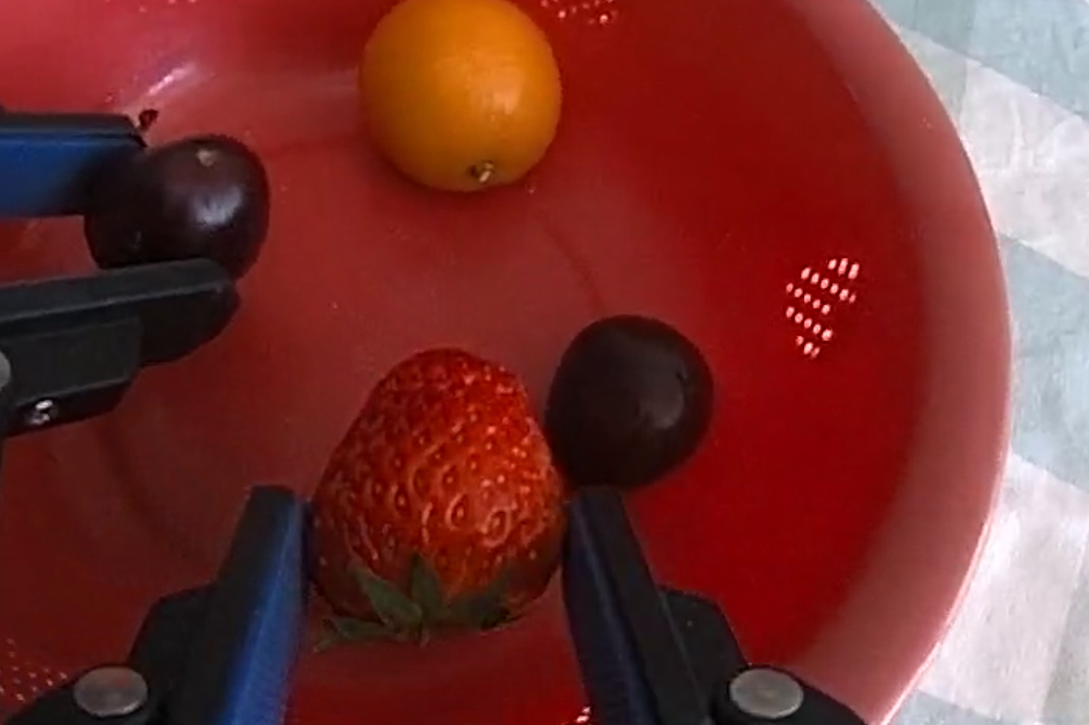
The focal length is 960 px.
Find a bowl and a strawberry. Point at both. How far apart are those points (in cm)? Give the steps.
Bowl: at (943, 441), depth ≈ 11.5 cm
Strawberry: at (437, 511), depth ≈ 11.4 cm
Difference in the image plane ≈ 6.9 cm
Depth difference = 11.5 - 11.4 = 0.1 cm
Distance = sqrt(difference in the image plane^2 + depth difference^2) = sqrt(6.9^2 + 0.1^2) = 6.9 cm
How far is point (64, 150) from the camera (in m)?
0.14
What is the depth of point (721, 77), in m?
0.17
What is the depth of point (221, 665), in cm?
8.4
